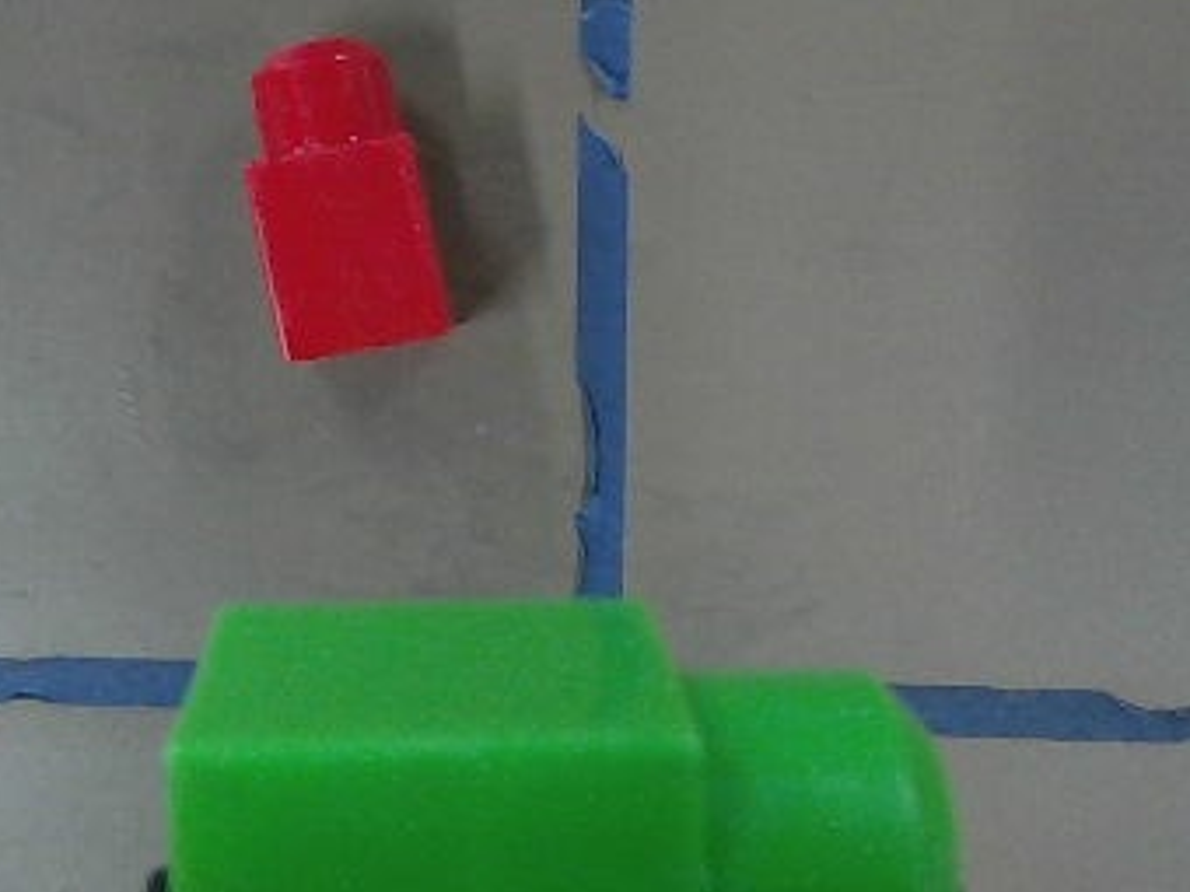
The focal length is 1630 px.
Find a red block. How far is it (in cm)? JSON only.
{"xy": [337, 201], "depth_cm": 29.1}
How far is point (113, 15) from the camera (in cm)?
32.2
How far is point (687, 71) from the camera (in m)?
0.316
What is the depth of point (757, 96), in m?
0.316
